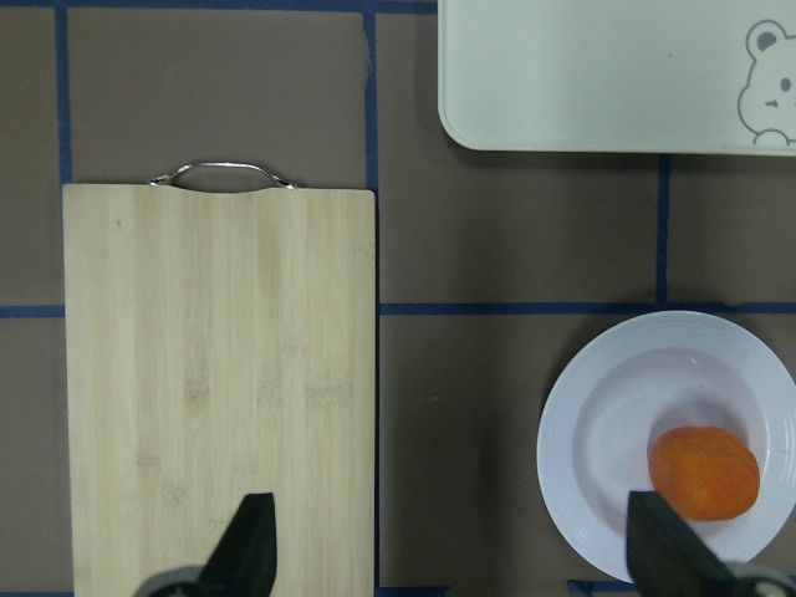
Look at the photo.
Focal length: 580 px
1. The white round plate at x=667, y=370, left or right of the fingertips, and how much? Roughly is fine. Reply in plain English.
Maybe 8 in to the right.
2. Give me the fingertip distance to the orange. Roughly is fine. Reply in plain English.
About 14 in.
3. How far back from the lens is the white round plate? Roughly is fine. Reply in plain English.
About 18 in.
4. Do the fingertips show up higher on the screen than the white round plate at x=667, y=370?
No.
